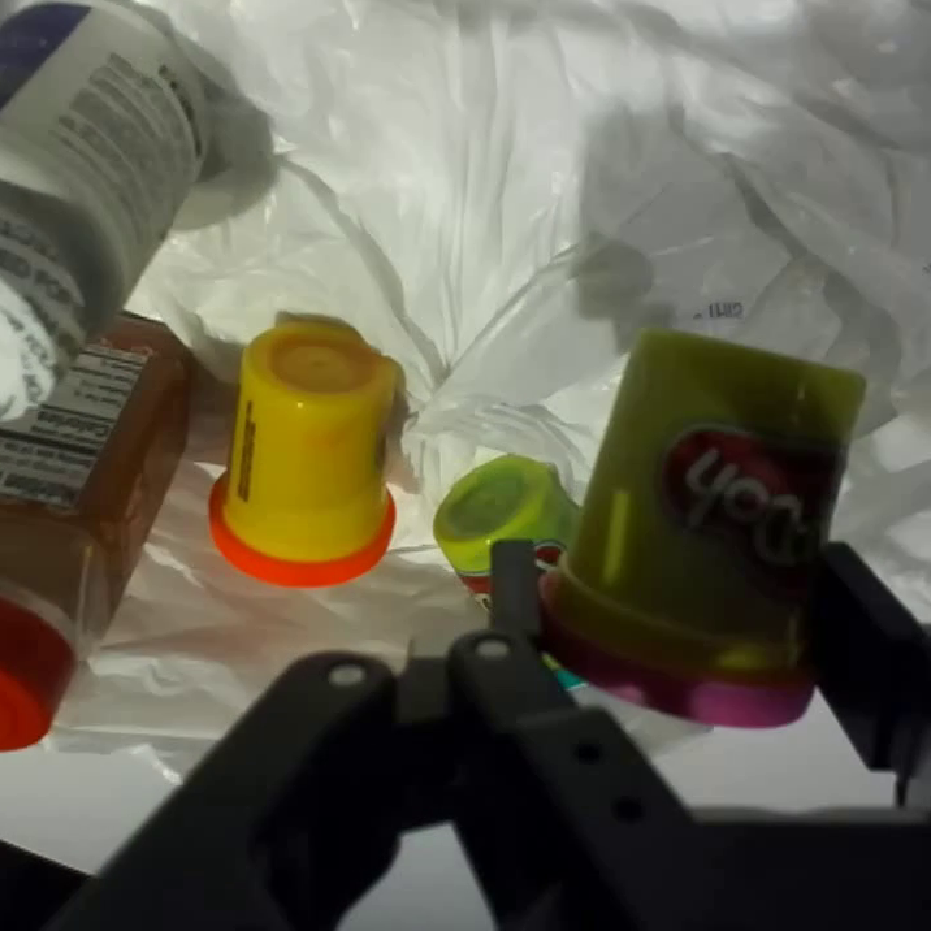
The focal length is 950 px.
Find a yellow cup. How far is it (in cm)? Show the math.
Position in the image: (312, 451)
Endpoints: (285, 587), (344, 323)
Apparent span = sqrt((344 - 285)**2 + (587 - 323)**2) = 271 px
Actual span ~ 7.1 cm
Distance from the camera = focal length * actual span / apparent span = 950 * 7.1 / 271 = 24.9 cm
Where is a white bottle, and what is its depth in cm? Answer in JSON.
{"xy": [52, 137], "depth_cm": 16.5}
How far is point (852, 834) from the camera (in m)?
0.094
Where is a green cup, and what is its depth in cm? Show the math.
Position in the image: (501, 509)
Endpoints: (448, 558), (563, 490)
Apparent span = sqrt((563 - 448)**2 + (558 - 490)**2) = 134 px
Actual span ~ 3.8 cm
Distance from the camera = focal length * actual span / apparent span = 950 * 3.8 / 134 = 26.9 cm
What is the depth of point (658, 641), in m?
0.142
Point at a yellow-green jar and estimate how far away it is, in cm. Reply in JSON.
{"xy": [717, 502], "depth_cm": 14.1}
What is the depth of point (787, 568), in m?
0.141
